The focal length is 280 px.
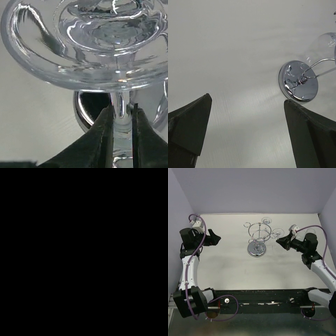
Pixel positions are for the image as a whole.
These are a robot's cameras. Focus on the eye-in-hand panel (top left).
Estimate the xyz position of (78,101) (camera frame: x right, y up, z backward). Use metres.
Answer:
(-0.008, -0.025, -0.408)

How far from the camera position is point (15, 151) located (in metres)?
0.397

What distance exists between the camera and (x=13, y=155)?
1.294 ft

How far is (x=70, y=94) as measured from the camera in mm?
434

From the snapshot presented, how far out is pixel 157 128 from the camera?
369mm

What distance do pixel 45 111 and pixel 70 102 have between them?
3.9cm

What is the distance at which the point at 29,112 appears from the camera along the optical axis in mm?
428

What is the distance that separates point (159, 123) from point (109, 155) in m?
0.273

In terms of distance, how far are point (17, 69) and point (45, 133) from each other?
12.8 centimetres

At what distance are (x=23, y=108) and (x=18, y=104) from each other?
11mm

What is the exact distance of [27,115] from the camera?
1.394ft

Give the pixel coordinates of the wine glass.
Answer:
(113,22)

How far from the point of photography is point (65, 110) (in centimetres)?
41.9

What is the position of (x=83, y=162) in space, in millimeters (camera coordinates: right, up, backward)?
(0, -23, -82)

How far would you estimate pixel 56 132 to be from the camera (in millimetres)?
402
